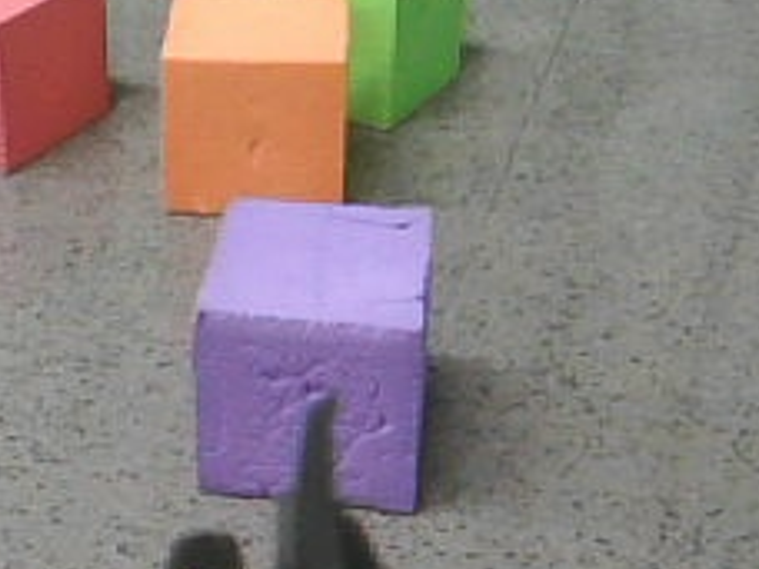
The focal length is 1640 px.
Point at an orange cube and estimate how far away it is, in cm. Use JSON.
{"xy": [257, 61], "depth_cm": 53.7}
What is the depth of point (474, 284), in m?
0.530
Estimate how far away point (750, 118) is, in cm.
63.0
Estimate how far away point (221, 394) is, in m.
0.423
